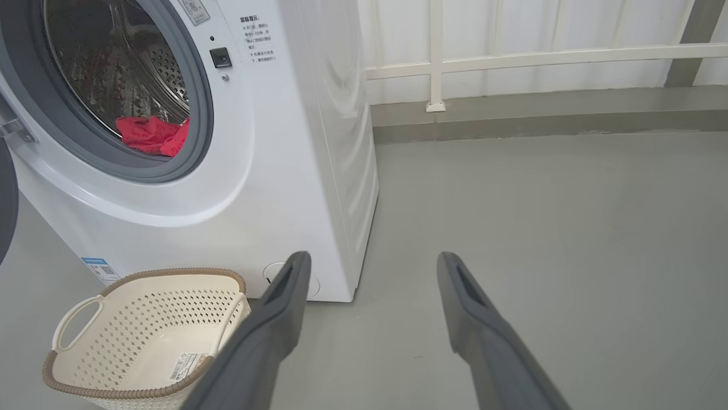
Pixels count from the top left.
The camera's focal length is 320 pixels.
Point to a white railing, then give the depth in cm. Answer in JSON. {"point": [532, 56], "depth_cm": 100.1}
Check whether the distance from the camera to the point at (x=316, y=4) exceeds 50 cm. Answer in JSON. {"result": false}
